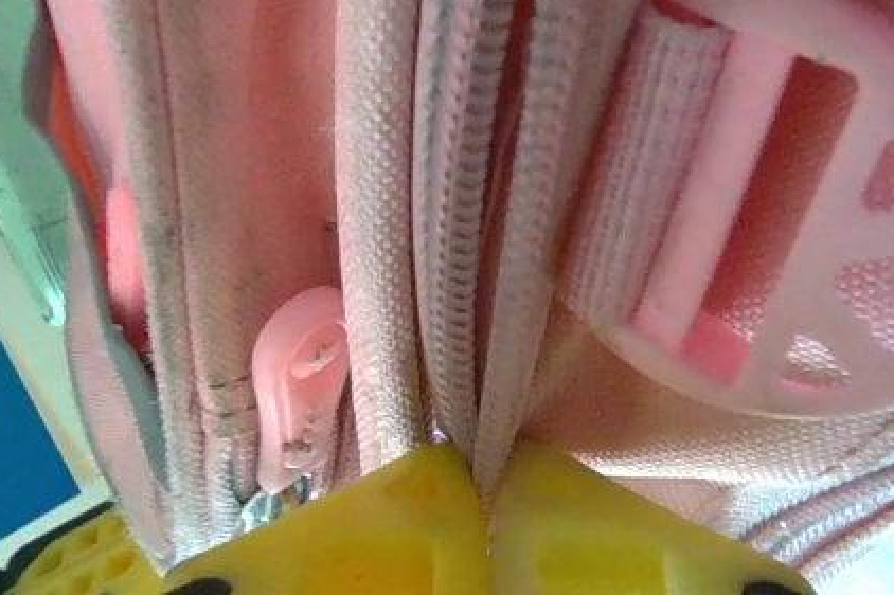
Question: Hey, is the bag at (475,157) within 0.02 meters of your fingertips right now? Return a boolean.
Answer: False

